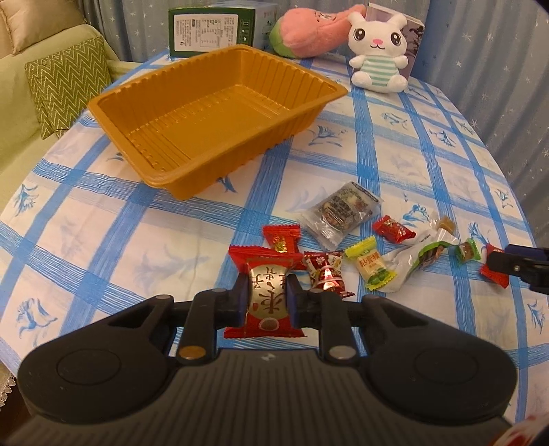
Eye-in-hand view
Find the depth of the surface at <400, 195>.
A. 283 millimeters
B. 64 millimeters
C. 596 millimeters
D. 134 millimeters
A
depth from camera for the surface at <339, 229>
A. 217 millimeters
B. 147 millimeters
A
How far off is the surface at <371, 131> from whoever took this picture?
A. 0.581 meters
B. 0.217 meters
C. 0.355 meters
C
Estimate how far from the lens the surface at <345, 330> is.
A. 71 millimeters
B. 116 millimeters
A
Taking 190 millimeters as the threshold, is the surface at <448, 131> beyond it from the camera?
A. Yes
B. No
A
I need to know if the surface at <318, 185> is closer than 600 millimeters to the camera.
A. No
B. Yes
B
